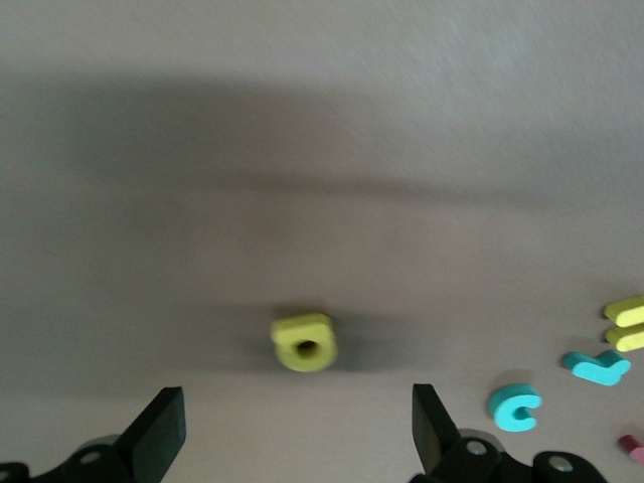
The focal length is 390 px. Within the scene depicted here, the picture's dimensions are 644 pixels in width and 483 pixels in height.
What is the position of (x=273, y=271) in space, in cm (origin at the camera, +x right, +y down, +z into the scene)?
(-2.2, 1.1, 16.3)

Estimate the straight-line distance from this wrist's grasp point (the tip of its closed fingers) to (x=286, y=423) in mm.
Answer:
44

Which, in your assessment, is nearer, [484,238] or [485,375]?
[484,238]

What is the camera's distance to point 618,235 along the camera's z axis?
0.531 feet

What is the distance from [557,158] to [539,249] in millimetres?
38

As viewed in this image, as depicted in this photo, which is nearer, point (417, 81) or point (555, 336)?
point (417, 81)

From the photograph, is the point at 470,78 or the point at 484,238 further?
the point at 484,238

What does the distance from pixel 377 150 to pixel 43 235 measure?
13.6cm

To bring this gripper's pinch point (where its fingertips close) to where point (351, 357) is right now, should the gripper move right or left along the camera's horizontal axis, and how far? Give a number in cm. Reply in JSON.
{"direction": "right", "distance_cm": 2.3}

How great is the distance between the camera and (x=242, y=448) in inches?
8.02

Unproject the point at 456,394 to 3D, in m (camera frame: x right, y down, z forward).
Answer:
(0.065, 0.074, 0.194)

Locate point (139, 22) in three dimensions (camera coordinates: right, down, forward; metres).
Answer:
(-0.061, -0.073, 0.126)

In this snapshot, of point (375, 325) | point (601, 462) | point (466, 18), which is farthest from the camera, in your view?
point (601, 462)

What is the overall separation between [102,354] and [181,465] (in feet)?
0.257

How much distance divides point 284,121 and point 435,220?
2.77 inches

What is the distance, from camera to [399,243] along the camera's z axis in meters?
0.160

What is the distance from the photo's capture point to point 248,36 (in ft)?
0.422

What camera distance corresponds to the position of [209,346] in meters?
0.177

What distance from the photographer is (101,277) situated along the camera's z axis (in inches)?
6.36

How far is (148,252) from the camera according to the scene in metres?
0.158

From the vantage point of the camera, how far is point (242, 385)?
0.187 meters

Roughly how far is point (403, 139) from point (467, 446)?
0.334 ft

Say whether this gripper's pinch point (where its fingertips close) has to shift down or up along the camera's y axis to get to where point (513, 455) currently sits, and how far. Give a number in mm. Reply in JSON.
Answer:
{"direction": "down", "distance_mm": 53}

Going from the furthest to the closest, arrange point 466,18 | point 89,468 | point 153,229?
point 153,229, point 466,18, point 89,468

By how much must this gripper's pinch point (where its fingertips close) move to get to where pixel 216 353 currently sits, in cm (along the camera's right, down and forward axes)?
(-4.0, -1.3, 1.5)

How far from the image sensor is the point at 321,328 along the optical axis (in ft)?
0.551

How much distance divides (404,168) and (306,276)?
59 mm
